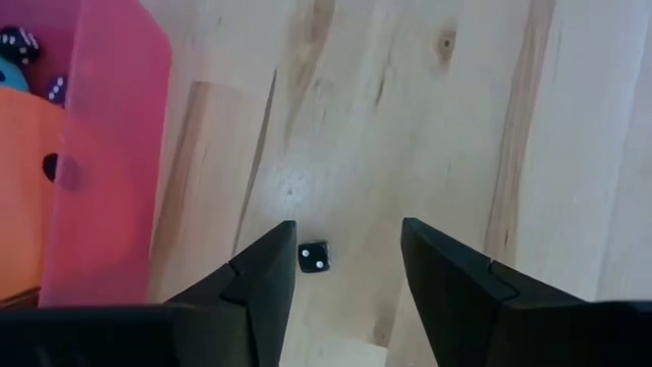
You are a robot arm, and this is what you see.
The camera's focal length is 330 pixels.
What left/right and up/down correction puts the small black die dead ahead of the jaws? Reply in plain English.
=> About 15 millimetres to the left and 31 millimetres down.
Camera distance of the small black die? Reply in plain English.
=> Roughly 155 millimetres from the viewpoint.
